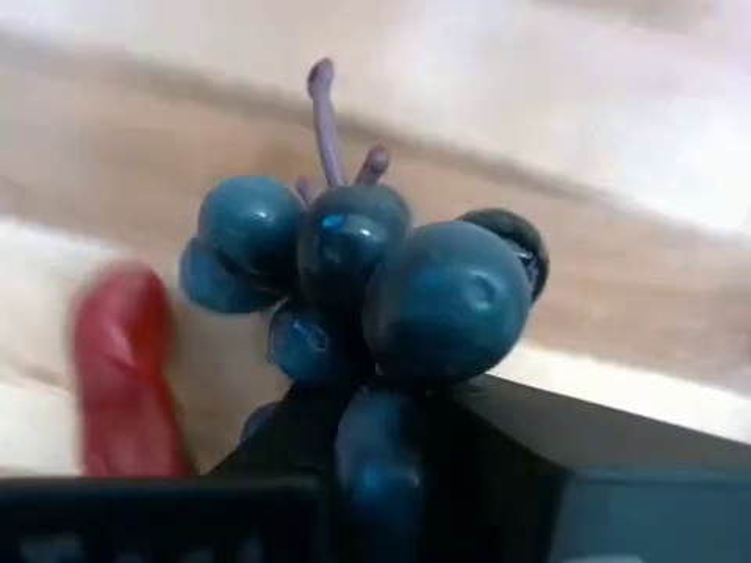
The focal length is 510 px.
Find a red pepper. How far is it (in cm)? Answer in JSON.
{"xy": [132, 435], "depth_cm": 11.6}
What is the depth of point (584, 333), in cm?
14.1
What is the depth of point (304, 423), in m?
0.070
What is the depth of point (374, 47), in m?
0.100
